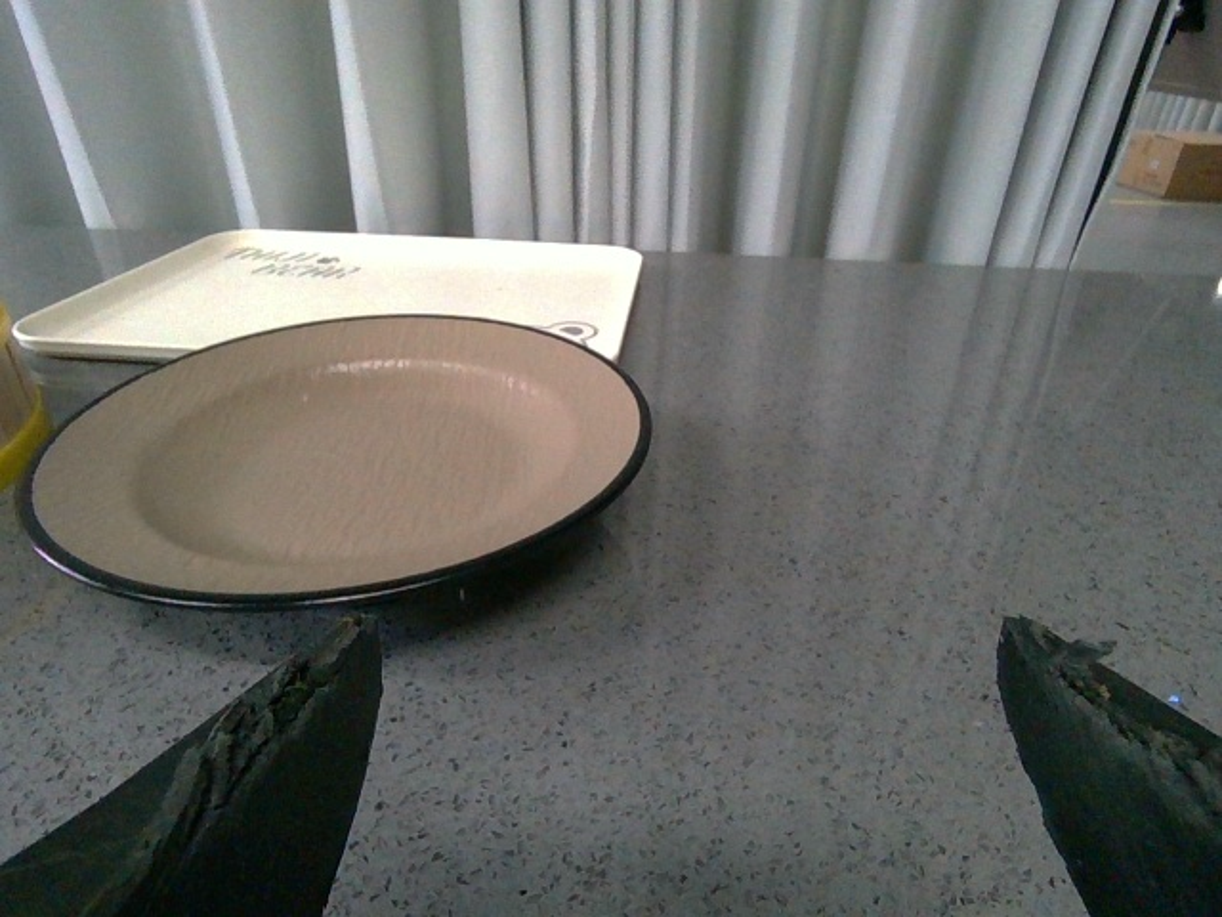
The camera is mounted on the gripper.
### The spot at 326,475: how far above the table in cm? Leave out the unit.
1.9

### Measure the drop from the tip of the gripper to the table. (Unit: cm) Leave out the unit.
11.2

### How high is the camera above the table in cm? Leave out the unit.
18.2

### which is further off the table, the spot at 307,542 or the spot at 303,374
spot at 303,374

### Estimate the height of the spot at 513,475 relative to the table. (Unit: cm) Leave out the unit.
2.3

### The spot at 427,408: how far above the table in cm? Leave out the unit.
2.4

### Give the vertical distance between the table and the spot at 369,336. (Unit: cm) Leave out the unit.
4.7

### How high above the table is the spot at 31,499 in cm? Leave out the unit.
4.9

